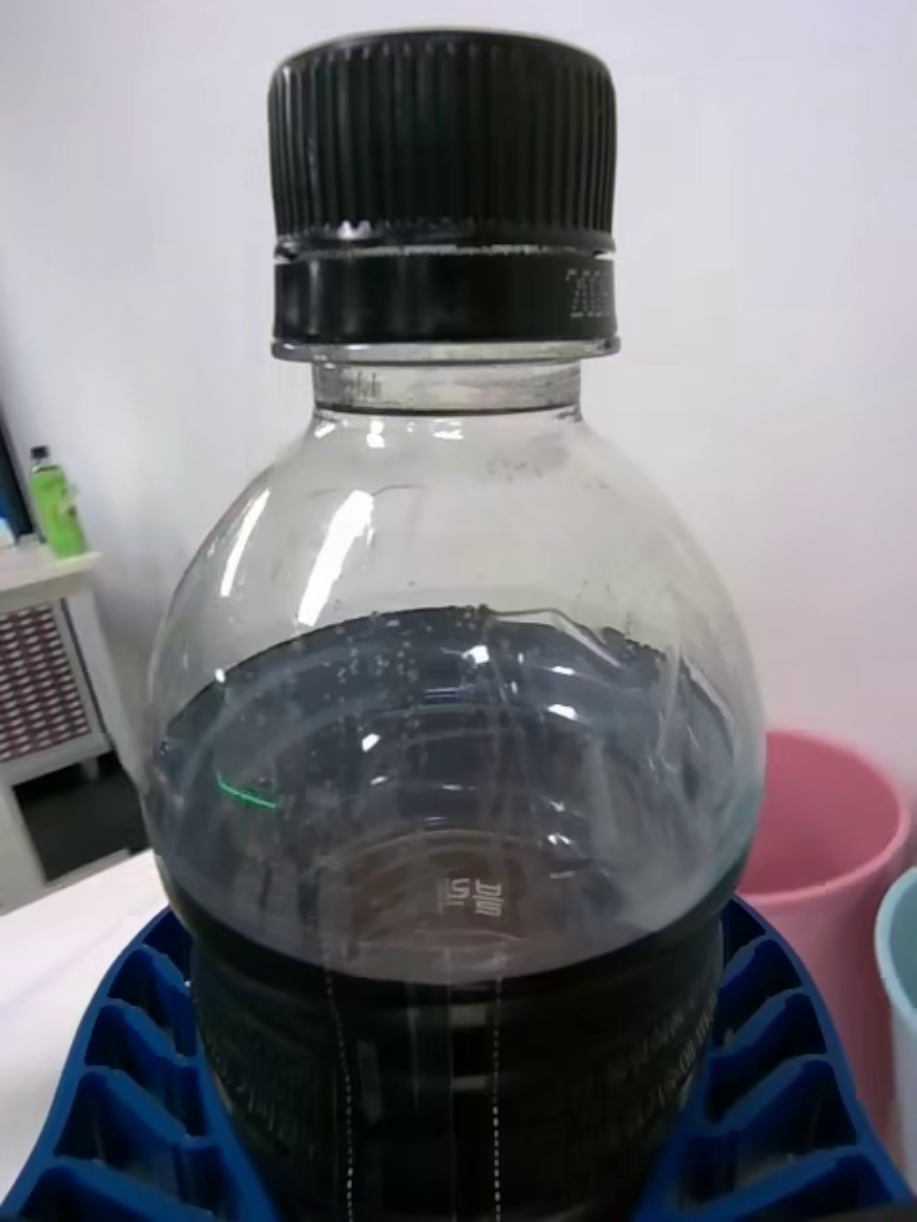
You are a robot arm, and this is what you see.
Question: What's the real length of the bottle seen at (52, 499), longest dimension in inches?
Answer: ~7.9 in

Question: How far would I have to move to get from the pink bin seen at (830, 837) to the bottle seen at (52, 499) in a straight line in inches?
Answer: ~54.1 in

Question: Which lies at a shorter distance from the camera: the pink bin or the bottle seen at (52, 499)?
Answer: the pink bin

